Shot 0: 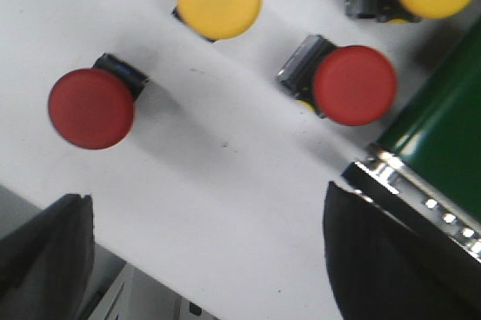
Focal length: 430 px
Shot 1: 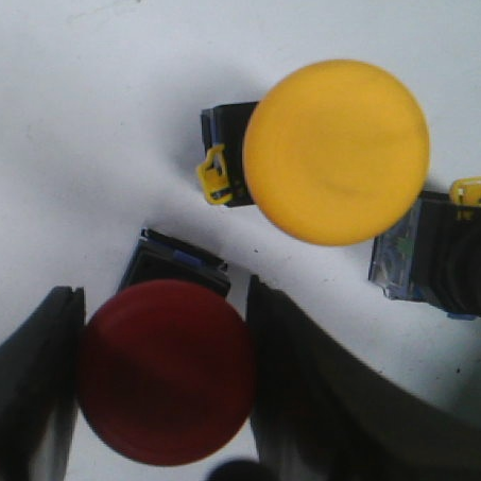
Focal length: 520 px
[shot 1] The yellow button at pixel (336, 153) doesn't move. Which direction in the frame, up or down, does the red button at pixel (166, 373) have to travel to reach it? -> up
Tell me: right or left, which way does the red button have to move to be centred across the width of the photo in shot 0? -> right
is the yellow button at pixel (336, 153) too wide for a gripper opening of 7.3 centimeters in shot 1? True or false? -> False.
